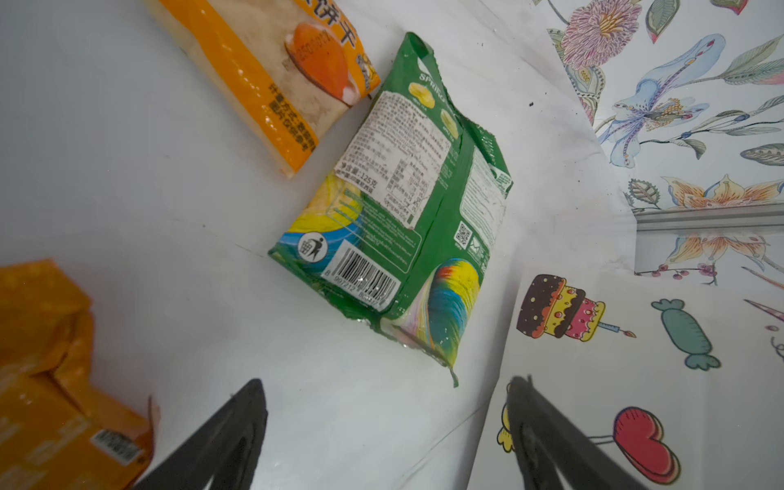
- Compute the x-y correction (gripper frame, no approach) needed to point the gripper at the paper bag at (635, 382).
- Right by 0.136 metres / down by 0.045 metres.
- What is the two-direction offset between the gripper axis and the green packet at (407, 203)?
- Right by 0.011 metres / up by 0.040 metres.
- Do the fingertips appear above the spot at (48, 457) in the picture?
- Yes.
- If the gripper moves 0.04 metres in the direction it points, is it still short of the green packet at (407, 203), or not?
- Yes.
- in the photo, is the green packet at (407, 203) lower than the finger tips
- No.
